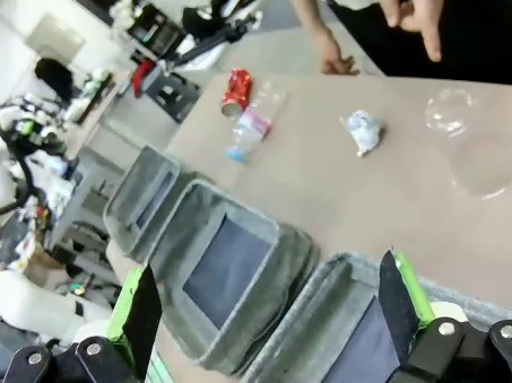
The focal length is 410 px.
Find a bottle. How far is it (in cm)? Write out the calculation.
Pixel: (251, 129)
Opposite edges: (234, 158), (276, 85)
Span in pixels = √((276 - 234)² + (158 - 85)²) = 84 px
Real span ≈ 19.1 cm
Distance = focal length × real span / span in pixels = 410 × 19.1 / 84 = 93.2 cm
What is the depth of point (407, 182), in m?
0.507
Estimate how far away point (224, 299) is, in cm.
70.0
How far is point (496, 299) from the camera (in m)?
0.337
